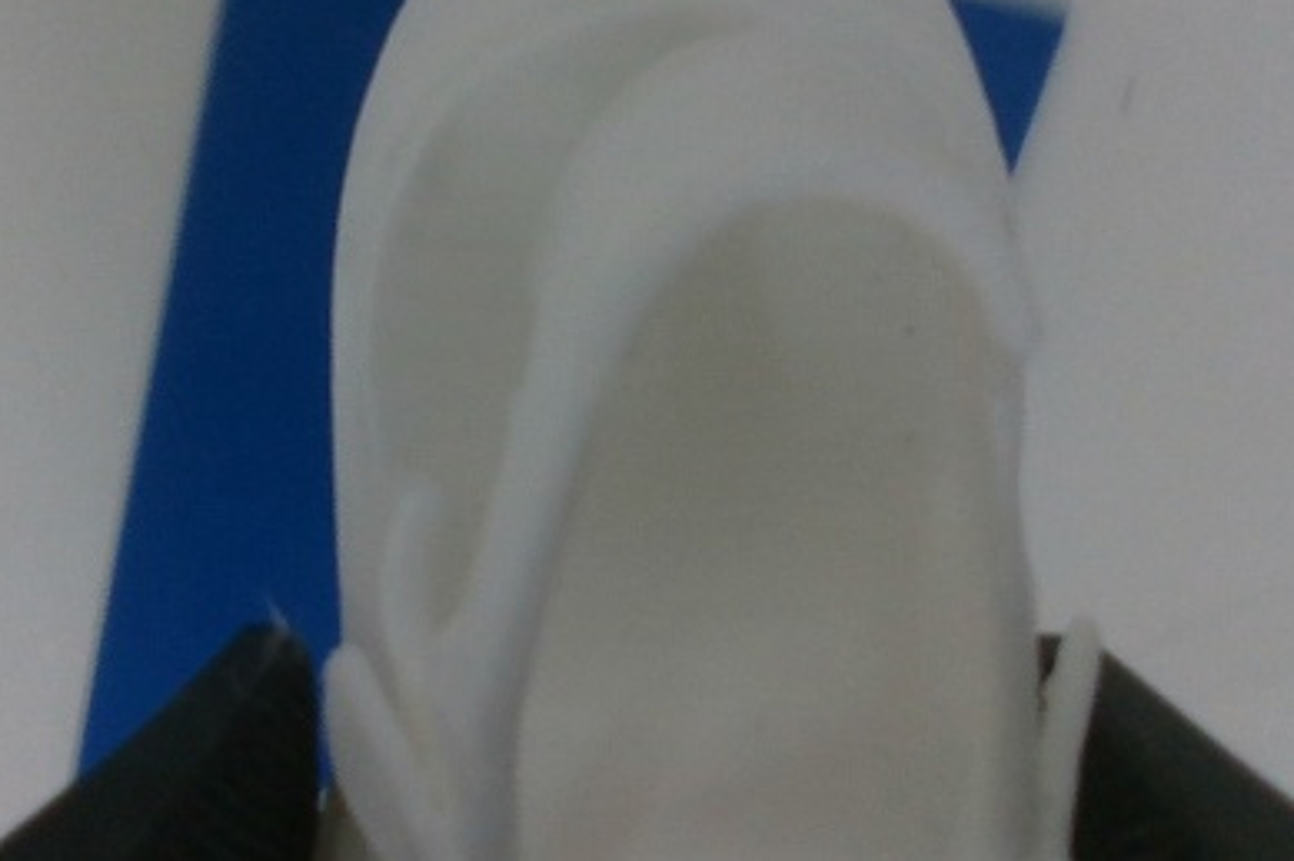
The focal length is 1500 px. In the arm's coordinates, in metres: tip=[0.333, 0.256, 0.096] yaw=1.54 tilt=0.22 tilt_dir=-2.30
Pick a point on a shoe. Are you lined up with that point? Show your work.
Shoe: at (660, 164)
Going straight down, the gripper lands at: (714, 481)
Gap right in the picture ≈ -0.005 m
Gap up in the picture ≈ 0.042 m
Picture right, in the arm's axes = (cos(yaw), sin(yaw)) = (cos(1.54), sin(1.54)) = (0.031, 1.000)
Picture up, in the arm's axes = (-sin(yaw), cos(yaw)) = (-1.000, 0.031)
Move = gap right × picture right + gap up × picture up = -0.005 × (0.031, 1.000) + 0.042 × (-1.000, 0.031) = (-0.042, -0.004) m
New position = tip + move = (0.333, 0.256) + (-0.042, -0.004) = (0.291, 0.252) m
Length of the move = √((-0.042)² + (-0.004)²) = 0.042 m
Lined up (within 0.02 m)? 0.042 ≥ 0.02, so no
